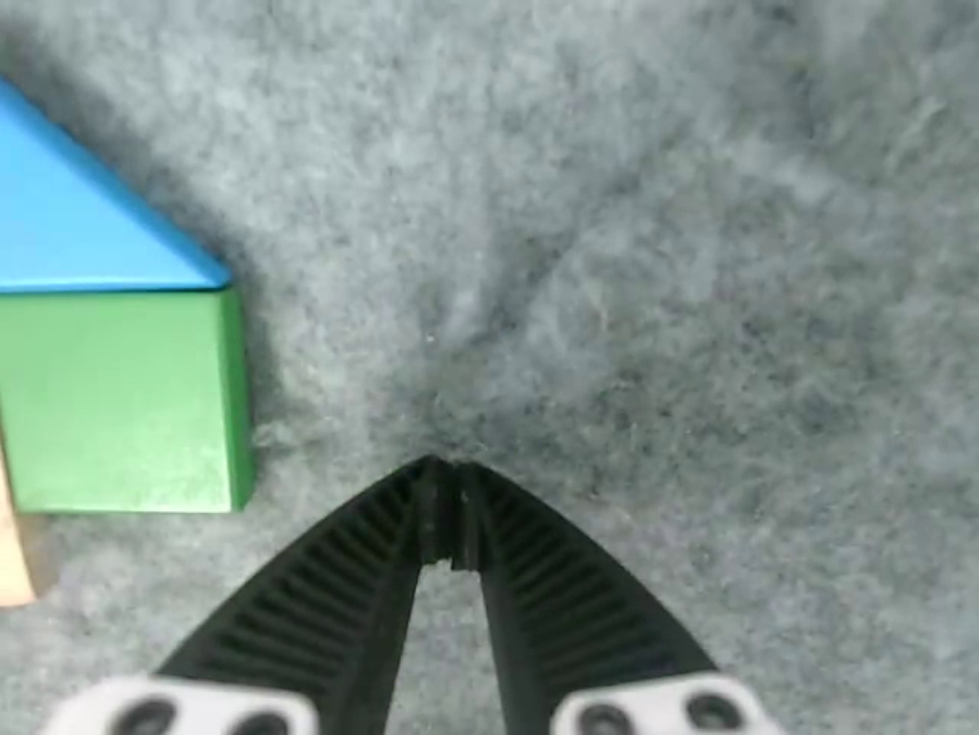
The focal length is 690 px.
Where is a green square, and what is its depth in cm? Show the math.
Location: (124, 394)
Edge pixels: (122, 293), (128, 510)
Size in pixels = sqrt((128 - 122)**2 + (510 - 293)**2) = 217 px
True size ~ 3.4 cm
Depth = focal length * true size / size in pixels = 690 * 3.4 / 217 = 10.8 cm
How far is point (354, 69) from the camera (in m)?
0.101
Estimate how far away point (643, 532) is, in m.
0.122
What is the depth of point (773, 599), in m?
0.126
